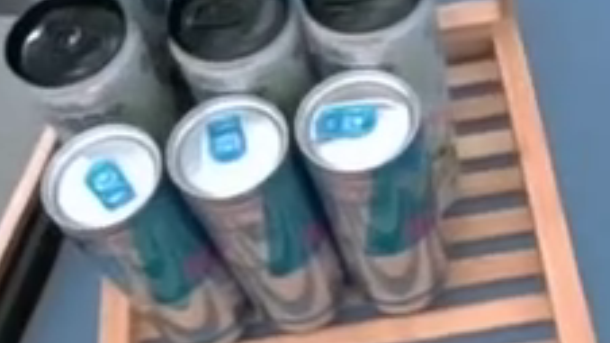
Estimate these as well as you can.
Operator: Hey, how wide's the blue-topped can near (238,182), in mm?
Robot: About 47 mm across.
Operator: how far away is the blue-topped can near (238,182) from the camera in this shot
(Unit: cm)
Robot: Approximately 35 cm.
